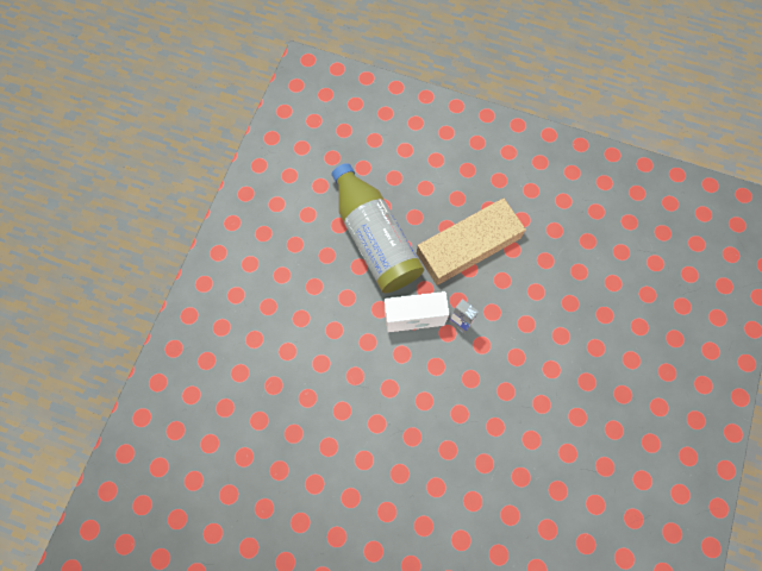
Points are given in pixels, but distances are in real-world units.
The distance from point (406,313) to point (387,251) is 8.4 cm.
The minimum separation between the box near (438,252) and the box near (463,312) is 4.7 cm.
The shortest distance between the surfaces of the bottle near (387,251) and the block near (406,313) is 1.8 cm.
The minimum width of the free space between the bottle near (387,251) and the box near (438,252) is 0.8 cm.
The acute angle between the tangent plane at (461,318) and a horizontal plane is 89 degrees.
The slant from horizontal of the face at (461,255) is 1 degree.
